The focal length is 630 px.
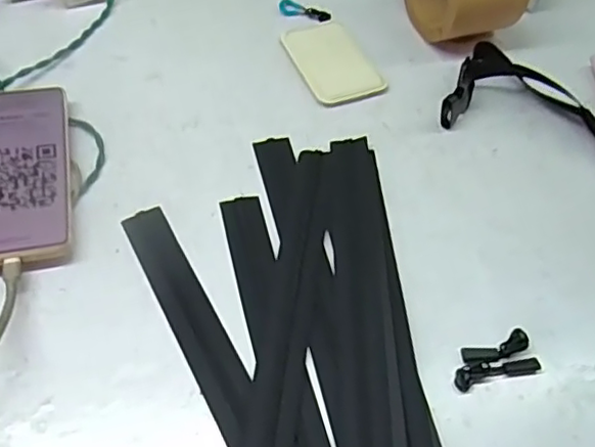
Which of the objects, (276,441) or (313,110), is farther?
(313,110)

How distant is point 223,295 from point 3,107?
0.24 meters

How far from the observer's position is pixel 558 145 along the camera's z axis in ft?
1.72

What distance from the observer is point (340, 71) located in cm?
55.4

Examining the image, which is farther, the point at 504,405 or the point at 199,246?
the point at 199,246

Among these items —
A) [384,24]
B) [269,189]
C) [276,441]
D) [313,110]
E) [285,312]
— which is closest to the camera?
[276,441]

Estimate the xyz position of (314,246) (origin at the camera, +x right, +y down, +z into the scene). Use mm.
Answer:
(12, 16, 456)

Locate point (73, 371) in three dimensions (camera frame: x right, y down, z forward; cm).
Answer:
(-14.0, 9.2, 39.4)

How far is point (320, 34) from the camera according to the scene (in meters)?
0.59

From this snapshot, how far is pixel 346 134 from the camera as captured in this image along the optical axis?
0.52 m

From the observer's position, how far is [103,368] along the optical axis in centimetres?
39.5

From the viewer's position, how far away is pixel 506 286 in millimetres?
447

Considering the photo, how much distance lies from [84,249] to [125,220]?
1.40 inches

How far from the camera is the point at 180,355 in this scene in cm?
40.3

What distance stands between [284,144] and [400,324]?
18.0 centimetres

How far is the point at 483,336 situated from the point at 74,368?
26.6 cm

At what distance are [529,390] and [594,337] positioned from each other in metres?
0.07

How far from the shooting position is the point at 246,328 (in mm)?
415

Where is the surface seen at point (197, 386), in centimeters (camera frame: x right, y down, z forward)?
(-6.2, 10.1, 39.2)

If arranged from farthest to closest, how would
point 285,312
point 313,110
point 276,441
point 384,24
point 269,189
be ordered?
1. point 384,24
2. point 313,110
3. point 269,189
4. point 285,312
5. point 276,441

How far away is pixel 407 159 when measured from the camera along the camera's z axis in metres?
0.51

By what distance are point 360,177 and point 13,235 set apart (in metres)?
0.26

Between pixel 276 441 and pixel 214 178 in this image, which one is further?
pixel 214 178
